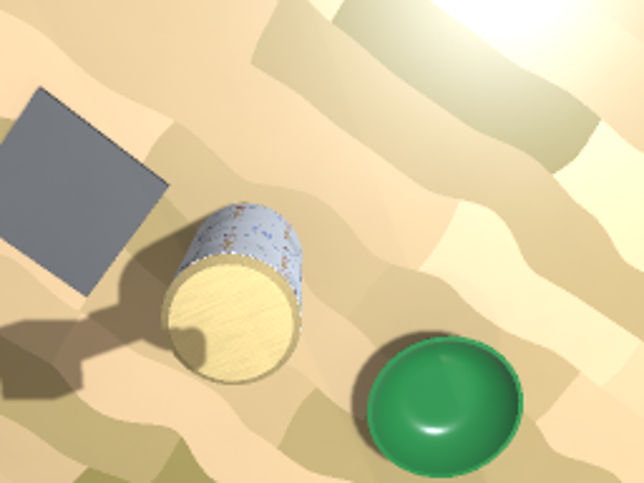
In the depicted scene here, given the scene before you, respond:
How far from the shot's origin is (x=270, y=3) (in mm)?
466

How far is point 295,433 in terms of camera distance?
0.53 m

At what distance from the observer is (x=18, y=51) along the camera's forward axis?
1.540 feet

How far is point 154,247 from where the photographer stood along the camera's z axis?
0.50 meters

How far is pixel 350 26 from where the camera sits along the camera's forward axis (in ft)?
1.54

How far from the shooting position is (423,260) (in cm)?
50.2

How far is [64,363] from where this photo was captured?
0.51 metres

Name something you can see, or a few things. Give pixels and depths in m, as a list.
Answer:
- tile [64, 192]: 0.482 m
- can [237, 298]: 0.378 m
- bowl [444, 406]: 0.522 m
